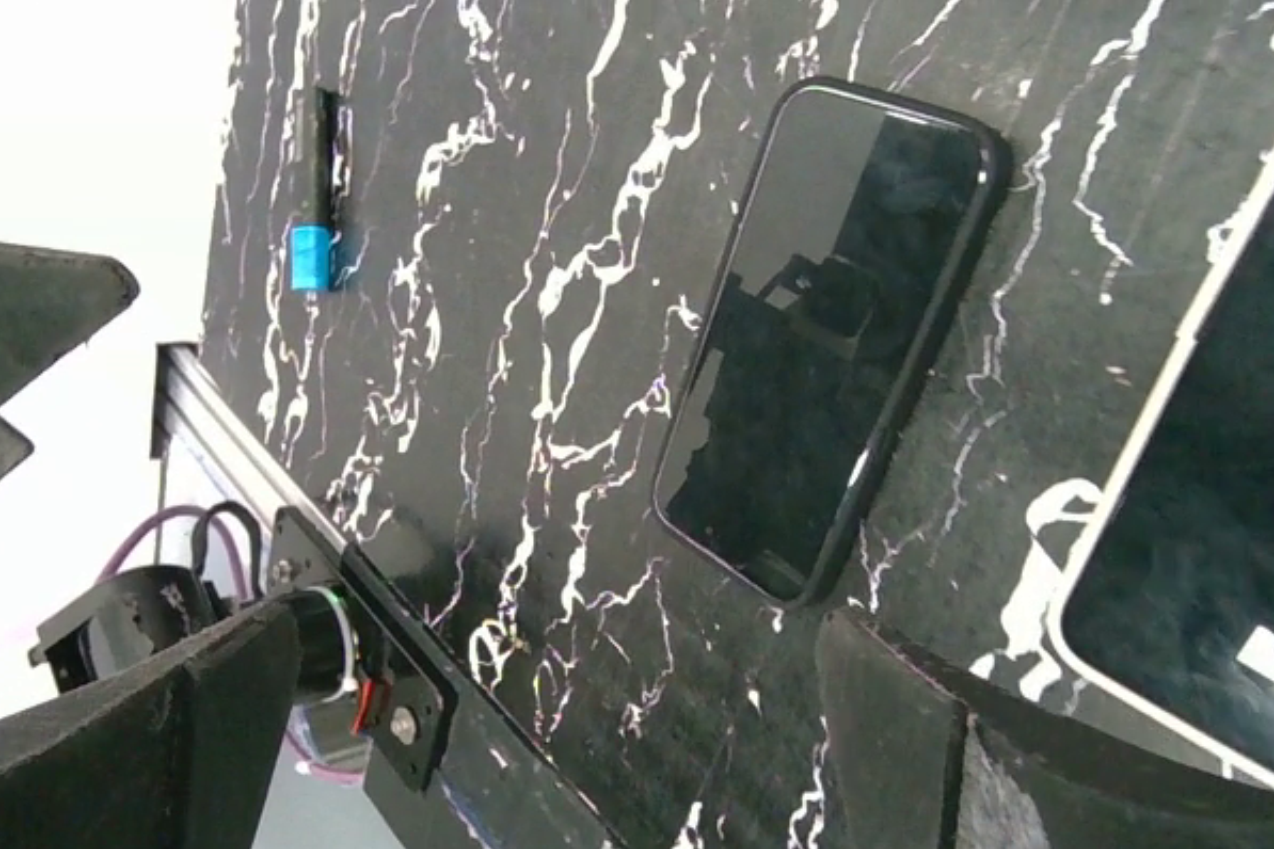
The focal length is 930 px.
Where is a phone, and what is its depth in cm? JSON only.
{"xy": [876, 188], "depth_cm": 25.6}
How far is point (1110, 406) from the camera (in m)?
0.227
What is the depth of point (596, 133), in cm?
34.8
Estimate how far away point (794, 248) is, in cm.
27.8
